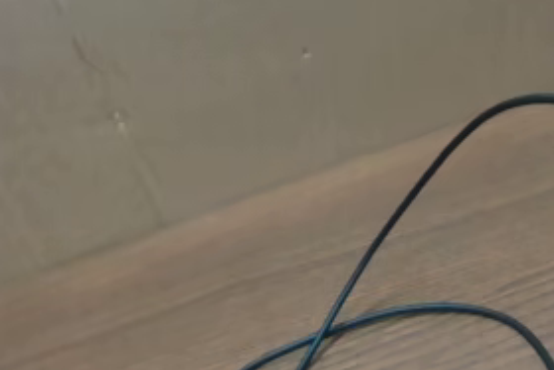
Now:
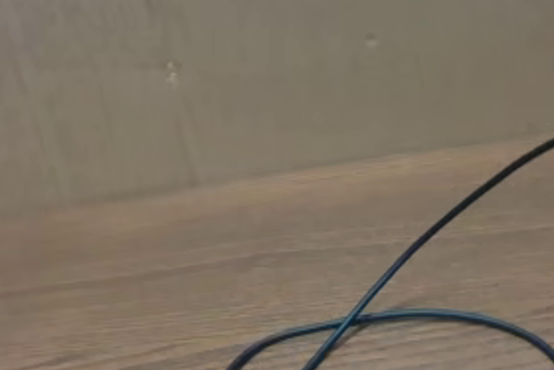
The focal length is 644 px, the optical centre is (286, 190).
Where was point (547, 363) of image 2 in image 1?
[517, 338]
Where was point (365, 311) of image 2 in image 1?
[337, 321]
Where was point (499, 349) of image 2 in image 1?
[470, 333]
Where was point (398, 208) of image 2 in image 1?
[361, 212]
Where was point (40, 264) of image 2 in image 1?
[23, 334]
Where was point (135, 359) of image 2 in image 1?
out of view
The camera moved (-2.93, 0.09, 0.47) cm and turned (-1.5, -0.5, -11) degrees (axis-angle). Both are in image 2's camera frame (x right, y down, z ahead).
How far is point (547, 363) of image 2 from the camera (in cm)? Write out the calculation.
In image 1: (517, 338)
Lens distortion: small
Without the rotation = (517, 338) rotated by (1.5, 0.5, 11) degrees = (491, 362)
Parallax in x = 491 - 547 = -56 px
Pixels from centre = 491 - 286 = 205 px
Depth = (focal length * move right - pixels from centre * move ahead) / parallax = (644 * (-2.93) - 205 * 0.47) / (-56) = (-1886.92 - 96.35) / (-56) = -1983.27 / (-56) = 35.4 cm
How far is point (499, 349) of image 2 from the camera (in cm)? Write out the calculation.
In image 1: (470, 333)
Lens distortion: small
Without the rotation = (470, 333) rotated by (1.5, 0.5, 11) degrees = (446, 349)
Parallax in x = 446 - 499 = -53 px
Pixels from centre = 446 - 286 = 160 px
Depth = (focal length * move right - pixels from centre * move ahead) / parallax = (644 * (-2.93) - 160 * 0.47) / (-53) = (-1886.92 - 75.2) / (-53) = -1962.12 / (-53) = 37.0 cm
